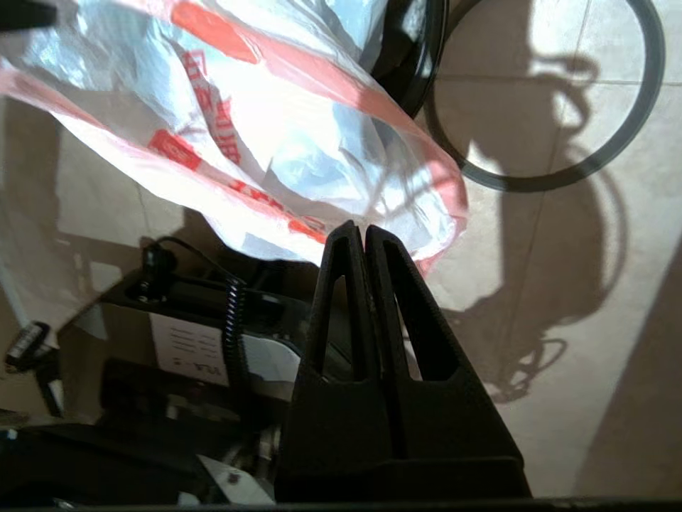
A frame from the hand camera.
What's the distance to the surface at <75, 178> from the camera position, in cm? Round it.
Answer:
roughly 75 cm
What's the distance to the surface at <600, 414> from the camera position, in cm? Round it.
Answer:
roughly 75 cm
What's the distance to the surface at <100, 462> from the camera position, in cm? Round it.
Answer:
roughly 39 cm
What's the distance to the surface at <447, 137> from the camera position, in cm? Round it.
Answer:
roughly 58 cm
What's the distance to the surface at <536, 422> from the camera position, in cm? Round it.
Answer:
roughly 79 cm
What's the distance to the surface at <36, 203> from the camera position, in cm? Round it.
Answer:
roughly 80 cm
